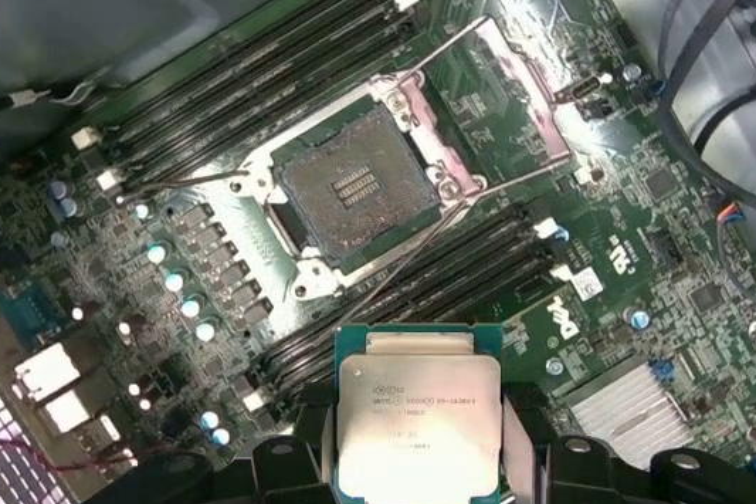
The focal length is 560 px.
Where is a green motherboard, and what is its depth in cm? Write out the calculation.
Pixel: (492, 90)
Edges: (84, 445), (663, 144)
Span in pixels = √((663 - 84)² + (445 - 144)²) = 653 px
True span ≈ 29.9 cm
Depth = focal length × true span / span in pixels = 560 × 29.9 / 653 = 25.6 cm
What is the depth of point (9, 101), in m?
0.207
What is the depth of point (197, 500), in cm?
9.6
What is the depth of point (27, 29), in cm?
17.5
